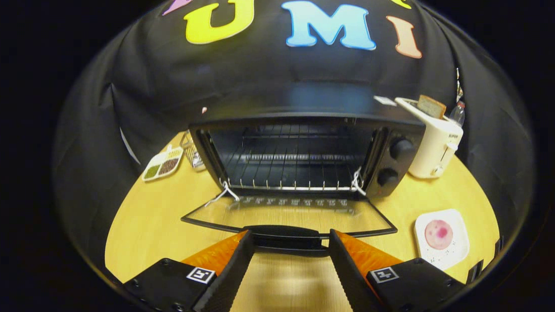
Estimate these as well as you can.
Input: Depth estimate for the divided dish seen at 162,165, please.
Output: 39.6 cm from the camera.
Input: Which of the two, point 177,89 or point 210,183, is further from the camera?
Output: Point 177,89 is further away.
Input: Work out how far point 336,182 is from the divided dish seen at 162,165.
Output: Estimated: 47.4 cm.
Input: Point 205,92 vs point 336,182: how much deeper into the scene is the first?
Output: 28.9 cm farther.
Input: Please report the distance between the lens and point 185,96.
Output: Somewhere near 54.7 cm.
